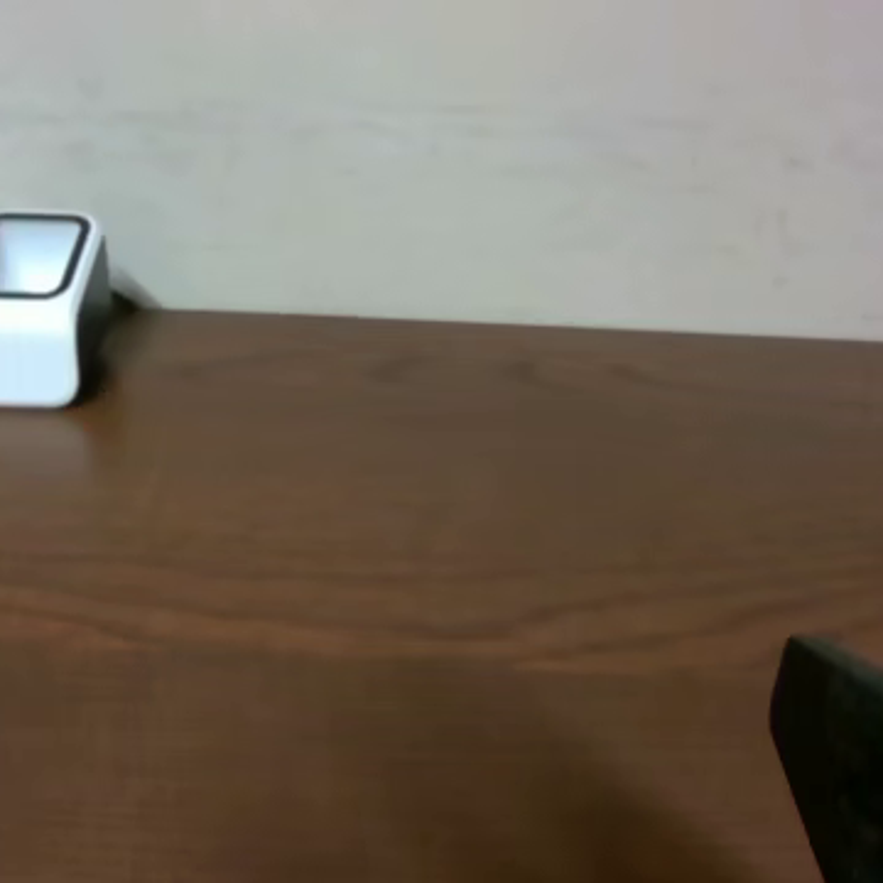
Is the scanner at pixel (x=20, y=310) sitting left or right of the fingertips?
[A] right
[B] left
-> [B]
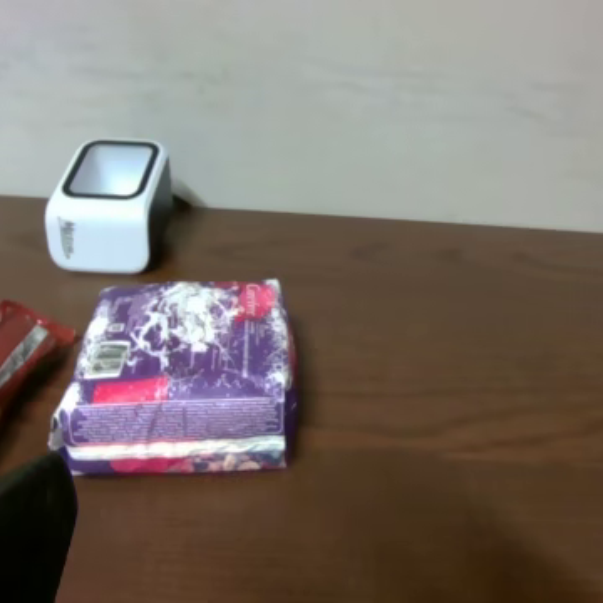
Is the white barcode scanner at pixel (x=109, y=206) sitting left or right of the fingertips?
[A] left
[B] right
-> [A]
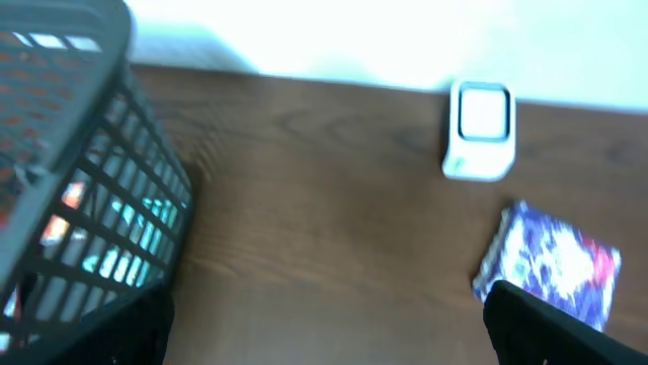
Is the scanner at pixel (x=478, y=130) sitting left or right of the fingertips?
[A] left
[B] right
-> [B]
